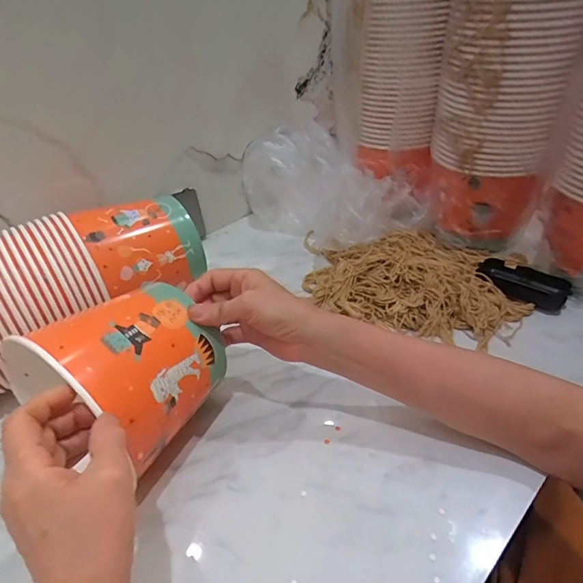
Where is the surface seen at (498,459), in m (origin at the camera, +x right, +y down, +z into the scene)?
(0.190, 0.155, 0.381)

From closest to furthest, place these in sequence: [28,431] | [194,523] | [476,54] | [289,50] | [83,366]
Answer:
[28,431] → [83,366] → [194,523] → [476,54] → [289,50]

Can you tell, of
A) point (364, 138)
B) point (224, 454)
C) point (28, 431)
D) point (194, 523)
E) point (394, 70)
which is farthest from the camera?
point (364, 138)

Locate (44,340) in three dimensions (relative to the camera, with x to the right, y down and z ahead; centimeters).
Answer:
(-18.8, 3.7, 31.6)

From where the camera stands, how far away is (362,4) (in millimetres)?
554

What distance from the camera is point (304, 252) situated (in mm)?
678

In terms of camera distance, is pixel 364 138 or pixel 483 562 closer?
pixel 483 562

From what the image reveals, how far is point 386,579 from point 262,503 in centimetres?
11.5

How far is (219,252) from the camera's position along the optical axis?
0.698m

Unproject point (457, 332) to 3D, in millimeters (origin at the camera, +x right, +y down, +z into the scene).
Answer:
(202, 50, 505)

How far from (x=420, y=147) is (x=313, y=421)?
0.456 metres

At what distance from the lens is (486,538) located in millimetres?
331

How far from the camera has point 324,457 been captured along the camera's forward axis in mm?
394

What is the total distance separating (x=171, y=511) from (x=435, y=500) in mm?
231

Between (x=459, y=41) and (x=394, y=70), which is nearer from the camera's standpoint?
(x=459, y=41)

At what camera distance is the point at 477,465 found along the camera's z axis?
14.96 inches

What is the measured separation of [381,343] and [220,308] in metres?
0.149

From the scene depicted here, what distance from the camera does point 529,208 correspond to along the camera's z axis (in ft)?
1.890

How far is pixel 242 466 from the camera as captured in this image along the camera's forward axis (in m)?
0.393

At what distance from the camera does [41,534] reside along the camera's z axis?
0.728 feet

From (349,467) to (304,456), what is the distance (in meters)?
0.043

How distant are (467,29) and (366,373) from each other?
0.425m

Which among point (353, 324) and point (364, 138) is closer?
point (353, 324)
